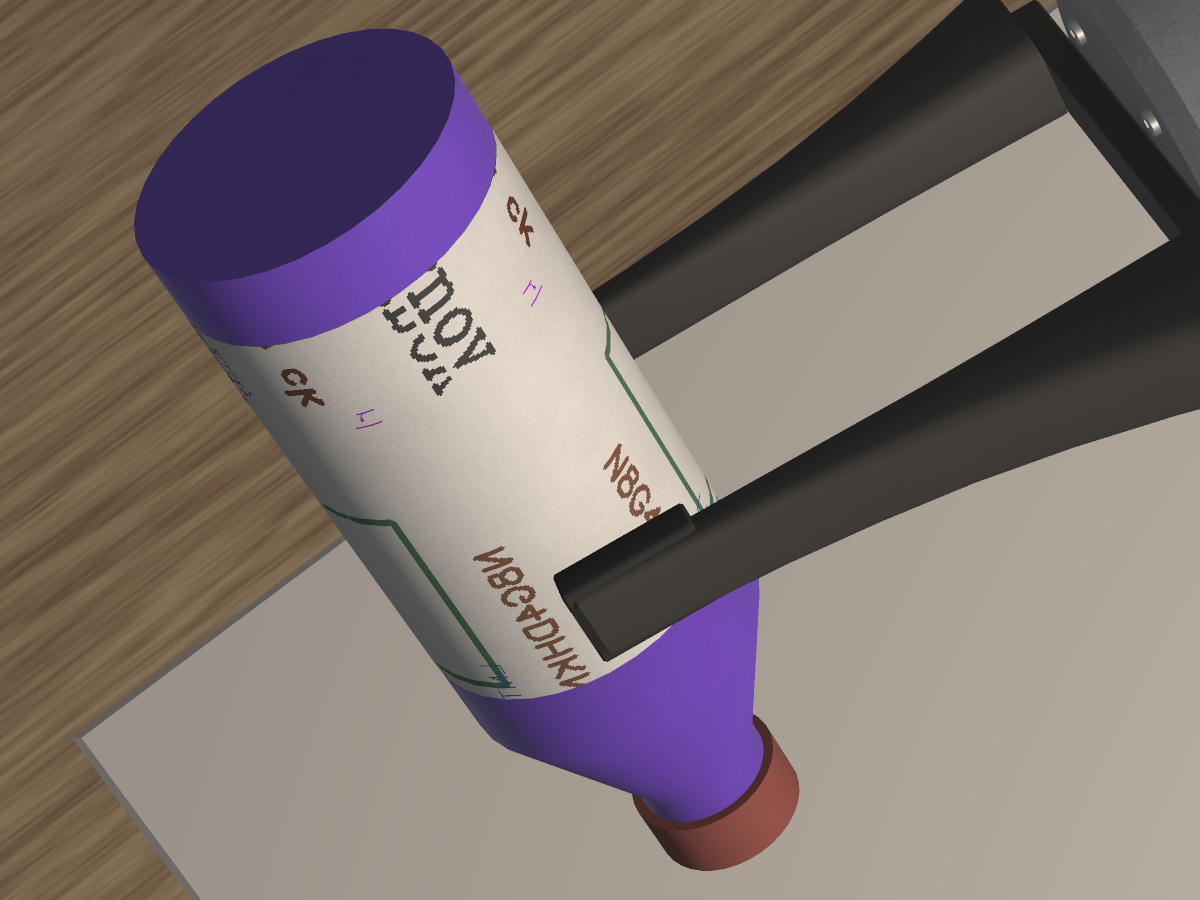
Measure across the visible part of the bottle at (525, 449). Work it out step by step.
Real span ~ 5.9 cm
Endpoints: (357, 555), (643, 376)
Span in the image = sqrt((643 - 357)**2 + (555 - 376)**2) = 337 px
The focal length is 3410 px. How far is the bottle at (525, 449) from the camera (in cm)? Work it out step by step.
Depth = focal length * real span / span in the image = 3410 * 5.9 / 337 = 59.7 cm
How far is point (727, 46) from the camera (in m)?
1.70
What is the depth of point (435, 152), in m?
0.54
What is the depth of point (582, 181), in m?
1.69
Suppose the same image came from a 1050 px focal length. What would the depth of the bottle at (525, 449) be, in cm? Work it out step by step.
Depth = focal length * real span / span in the image = 1050 * 5.9 / 337 = 18.4 cm
